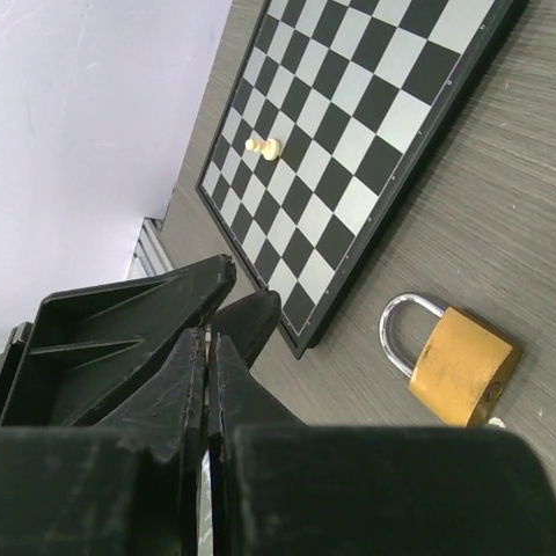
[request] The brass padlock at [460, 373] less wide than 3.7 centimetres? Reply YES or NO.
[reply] NO
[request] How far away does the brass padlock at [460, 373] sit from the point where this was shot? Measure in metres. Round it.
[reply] 0.31
